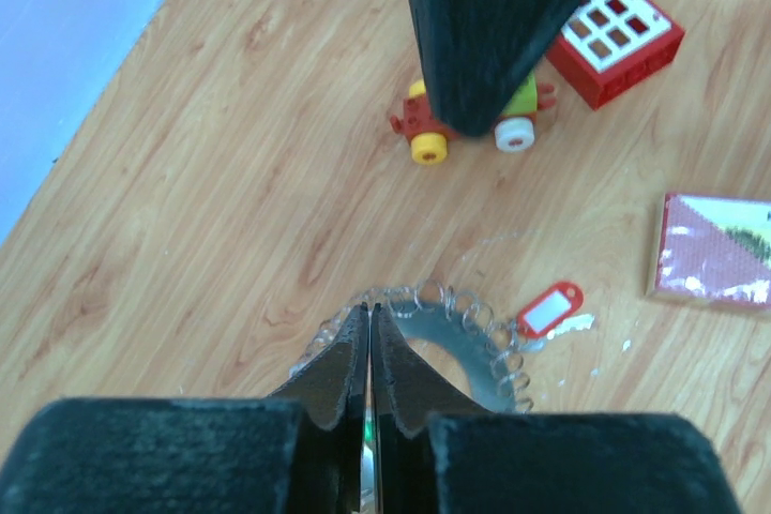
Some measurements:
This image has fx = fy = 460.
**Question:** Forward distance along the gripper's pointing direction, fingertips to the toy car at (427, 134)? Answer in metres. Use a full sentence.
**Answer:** The forward distance from the fingertips along the gripper's axis to the toy car at (427, 134) is 0.211 metres.

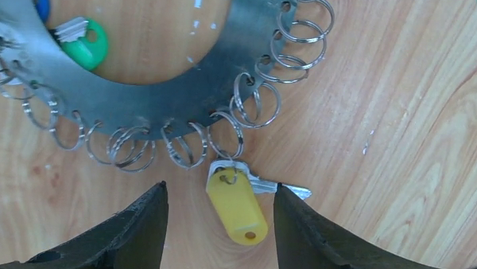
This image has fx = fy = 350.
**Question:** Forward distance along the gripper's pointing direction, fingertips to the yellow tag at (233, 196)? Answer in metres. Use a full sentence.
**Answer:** The forward distance from the fingertips along the gripper's axis to the yellow tag at (233, 196) is 0.011 metres.

